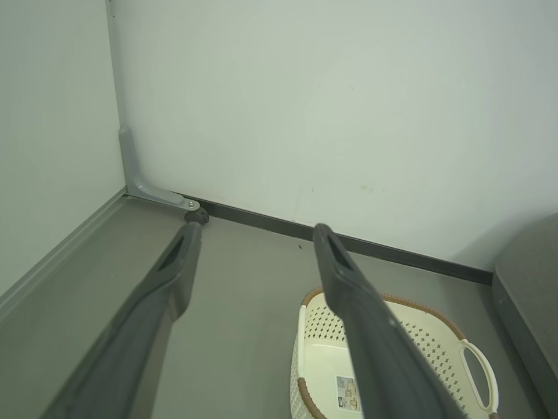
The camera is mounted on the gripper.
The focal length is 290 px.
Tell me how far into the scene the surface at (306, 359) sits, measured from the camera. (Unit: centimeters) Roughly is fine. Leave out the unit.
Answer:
56
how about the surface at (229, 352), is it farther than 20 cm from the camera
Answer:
yes
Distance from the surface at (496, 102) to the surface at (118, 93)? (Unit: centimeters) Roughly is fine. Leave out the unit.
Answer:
83
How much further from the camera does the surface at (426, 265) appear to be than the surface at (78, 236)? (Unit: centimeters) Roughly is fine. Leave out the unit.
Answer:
20
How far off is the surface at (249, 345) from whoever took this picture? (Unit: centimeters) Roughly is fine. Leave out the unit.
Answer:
56
